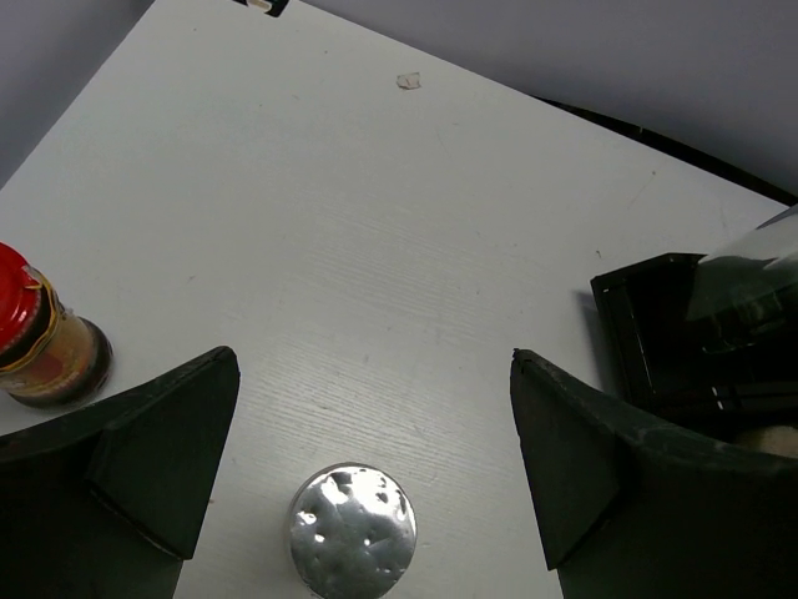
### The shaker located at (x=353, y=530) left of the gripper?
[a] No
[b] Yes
b

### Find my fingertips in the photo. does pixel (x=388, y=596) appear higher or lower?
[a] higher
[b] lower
b

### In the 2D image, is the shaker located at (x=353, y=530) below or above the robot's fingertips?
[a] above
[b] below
b

